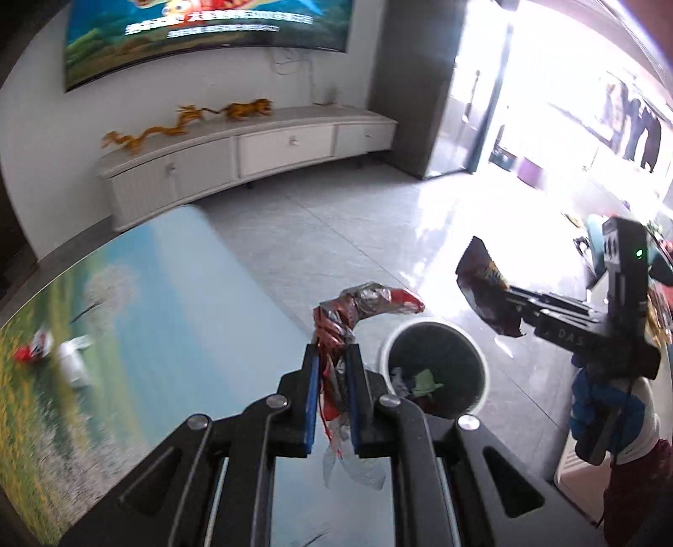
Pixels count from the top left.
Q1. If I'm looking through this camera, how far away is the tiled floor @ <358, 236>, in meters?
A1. 1.138 m

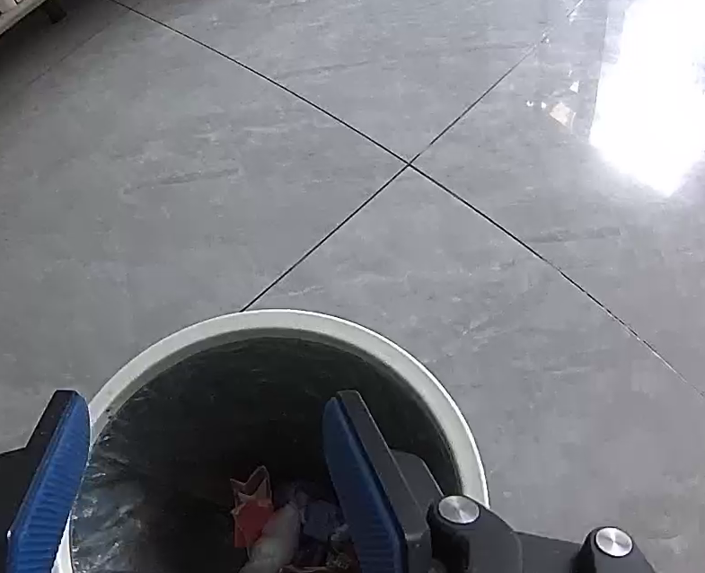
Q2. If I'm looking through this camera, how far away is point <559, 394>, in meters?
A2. 0.537 m

